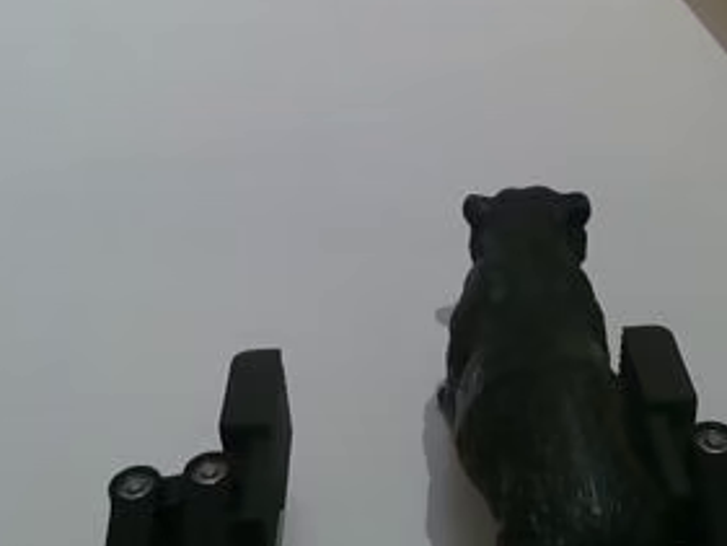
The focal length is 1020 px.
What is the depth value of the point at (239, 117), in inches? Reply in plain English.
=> Seen from the camera, the point at (239, 117) lies at a depth of 9.6 in.
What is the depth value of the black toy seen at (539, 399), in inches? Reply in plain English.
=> Seen from the camera, the black toy seen at (539, 399) lies at a depth of 6.1 in.
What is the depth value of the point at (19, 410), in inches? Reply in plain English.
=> Seen from the camera, the point at (19, 410) lies at a depth of 7.7 in.
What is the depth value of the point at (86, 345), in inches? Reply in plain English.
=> Seen from the camera, the point at (86, 345) lies at a depth of 8.1 in.
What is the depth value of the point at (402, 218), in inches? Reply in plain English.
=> Seen from the camera, the point at (402, 218) lies at a depth of 8.8 in.
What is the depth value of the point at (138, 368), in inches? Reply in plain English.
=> Seen from the camera, the point at (138, 368) lies at a depth of 7.9 in.
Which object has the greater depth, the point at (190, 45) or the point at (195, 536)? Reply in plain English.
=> Between the point at (190, 45) and the point at (195, 536), the more distant from the lens is the point at (190, 45).
